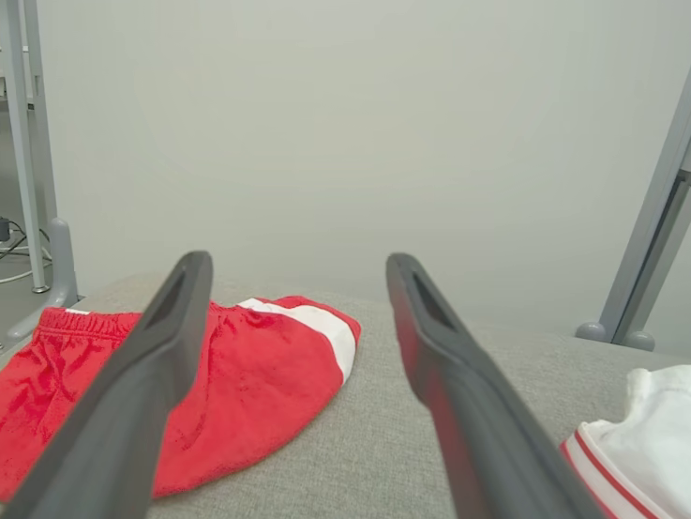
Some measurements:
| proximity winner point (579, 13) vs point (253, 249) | point (579, 13) |
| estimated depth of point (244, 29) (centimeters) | 67.0 |
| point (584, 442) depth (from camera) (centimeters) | 27.0 |
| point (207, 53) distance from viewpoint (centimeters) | 69.3 |
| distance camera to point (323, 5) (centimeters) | 63.7 |
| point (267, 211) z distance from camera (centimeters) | 78.2 |
